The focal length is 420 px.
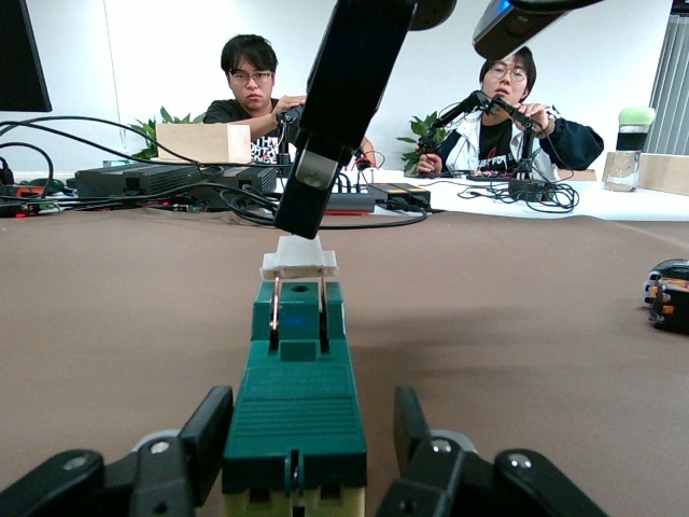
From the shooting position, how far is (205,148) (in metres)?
1.085

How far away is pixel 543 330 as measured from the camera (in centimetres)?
27.5

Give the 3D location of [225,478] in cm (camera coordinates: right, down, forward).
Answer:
(-3.6, 6.3, 12.1)

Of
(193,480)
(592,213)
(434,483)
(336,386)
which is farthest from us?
(592,213)

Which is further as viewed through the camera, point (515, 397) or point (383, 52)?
point (515, 397)

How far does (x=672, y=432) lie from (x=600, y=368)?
5.1 centimetres

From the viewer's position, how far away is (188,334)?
0.259 metres

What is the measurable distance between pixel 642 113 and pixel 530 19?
112.7 cm

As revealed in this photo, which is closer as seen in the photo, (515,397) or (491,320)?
(515,397)

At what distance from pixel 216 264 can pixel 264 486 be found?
29.8 centimetres

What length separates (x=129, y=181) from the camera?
0.665m

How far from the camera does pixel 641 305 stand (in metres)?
0.319

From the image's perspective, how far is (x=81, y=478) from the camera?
0.324ft

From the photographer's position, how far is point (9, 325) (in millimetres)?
264

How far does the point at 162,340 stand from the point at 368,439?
0.476 ft

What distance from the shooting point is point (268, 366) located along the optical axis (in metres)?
0.167

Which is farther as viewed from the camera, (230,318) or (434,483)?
(230,318)

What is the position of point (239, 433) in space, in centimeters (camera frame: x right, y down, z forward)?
(-3.4, 5.4, 13.2)

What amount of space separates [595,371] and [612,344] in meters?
0.041

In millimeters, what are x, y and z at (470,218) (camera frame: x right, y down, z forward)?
(187, -69, 632)

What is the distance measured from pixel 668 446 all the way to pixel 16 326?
35.7 centimetres

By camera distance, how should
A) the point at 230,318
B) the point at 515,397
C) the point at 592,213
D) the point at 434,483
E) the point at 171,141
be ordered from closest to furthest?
the point at 434,483, the point at 515,397, the point at 230,318, the point at 592,213, the point at 171,141

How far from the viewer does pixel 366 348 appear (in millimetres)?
248
